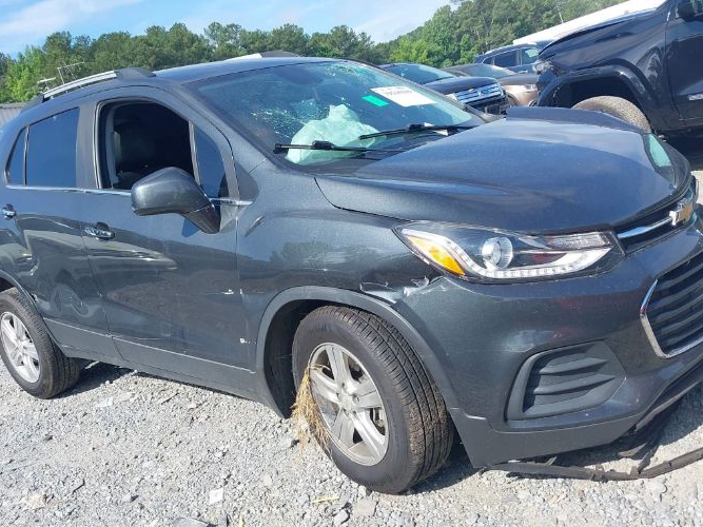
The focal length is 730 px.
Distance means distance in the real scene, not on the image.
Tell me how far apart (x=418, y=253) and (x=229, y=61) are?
215 centimetres

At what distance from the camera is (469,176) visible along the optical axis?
2826mm

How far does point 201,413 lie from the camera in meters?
4.17

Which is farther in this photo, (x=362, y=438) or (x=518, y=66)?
(x=518, y=66)

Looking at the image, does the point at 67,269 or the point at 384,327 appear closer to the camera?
the point at 384,327

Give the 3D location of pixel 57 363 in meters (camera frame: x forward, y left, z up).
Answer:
(4.76, 1.93, -0.65)

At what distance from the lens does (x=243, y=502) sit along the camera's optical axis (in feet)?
10.6

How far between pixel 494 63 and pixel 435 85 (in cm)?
963

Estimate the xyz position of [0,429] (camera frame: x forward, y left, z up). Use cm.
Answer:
(466, 225, -106)

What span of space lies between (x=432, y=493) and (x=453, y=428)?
0.34 meters

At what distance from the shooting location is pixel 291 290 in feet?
9.55

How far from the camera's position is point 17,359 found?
511 cm

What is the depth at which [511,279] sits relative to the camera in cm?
247

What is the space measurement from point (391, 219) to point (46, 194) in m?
2.57

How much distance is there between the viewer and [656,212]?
2.73 metres

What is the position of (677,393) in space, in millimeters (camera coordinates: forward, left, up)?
(2624, -1171, -468)

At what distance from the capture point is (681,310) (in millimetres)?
2652

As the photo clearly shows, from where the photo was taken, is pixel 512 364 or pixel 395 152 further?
pixel 395 152

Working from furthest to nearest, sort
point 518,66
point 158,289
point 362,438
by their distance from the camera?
point 518,66
point 158,289
point 362,438

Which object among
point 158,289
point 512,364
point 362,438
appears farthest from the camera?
point 158,289

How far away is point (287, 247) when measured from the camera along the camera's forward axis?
2.92m

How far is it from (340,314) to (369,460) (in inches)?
24.8

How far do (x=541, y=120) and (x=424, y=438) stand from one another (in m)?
1.84
